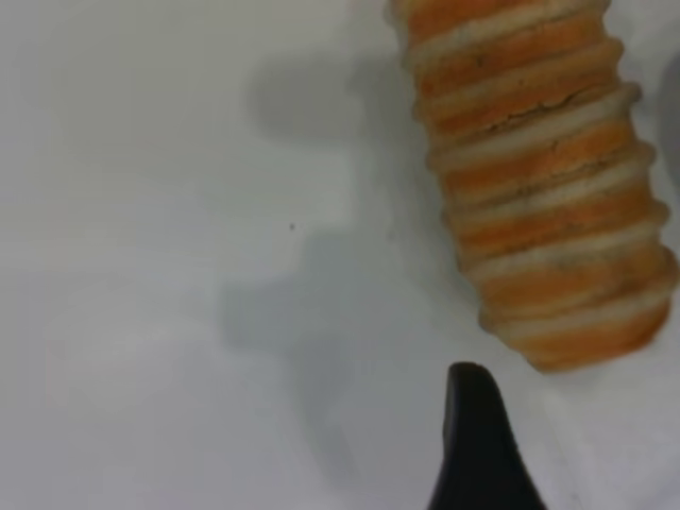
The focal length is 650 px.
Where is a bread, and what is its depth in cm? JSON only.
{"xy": [532, 192], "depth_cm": 19.1}
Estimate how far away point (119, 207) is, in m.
0.25
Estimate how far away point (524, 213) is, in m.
0.19
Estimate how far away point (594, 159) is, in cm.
18.9
